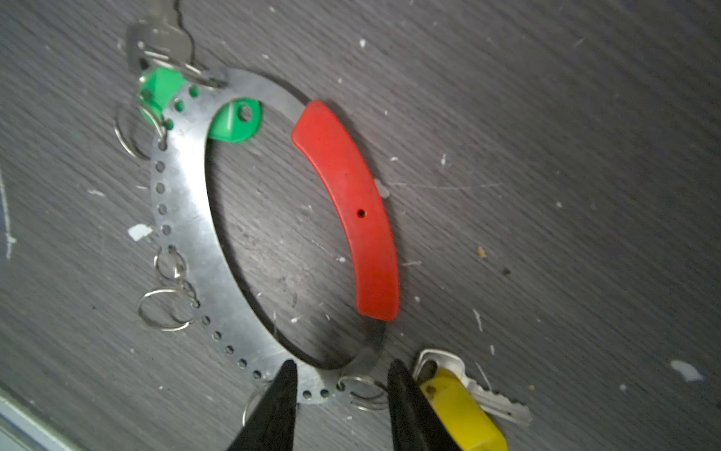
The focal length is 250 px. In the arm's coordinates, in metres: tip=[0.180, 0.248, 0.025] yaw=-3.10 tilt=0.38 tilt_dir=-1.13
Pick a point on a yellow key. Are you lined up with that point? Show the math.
Yellow key: at (460, 410)
Spot straight below the gripper: (346, 346)
Error right in the image ≈ 0.045 m
Error up in the image ≈ -0.016 m
Image right, in the arm's axes = (cos(yaw), sin(yaw)) = (cos(-3.10), sin(-3.10)) = (-0.999, -0.042)
Image up, in the arm's axes = (-sin(yaw), cos(yaw)) = (0.042, -0.999)
Move = error right × image right + error up × image up = 0.045 × (-0.999, -0.042) + (-0.016) × (0.042, -0.999) = (-0.046, 0.014) m
Goal = tip + move = (0.180, 0.248) + (-0.046, 0.014) = (0.134, 0.262) m
Length of the move = √((-0.046)² + 0.014²) = 0.048 m
Lined up (within 0.02 m)? 0.048 ≥ 0.02, so no
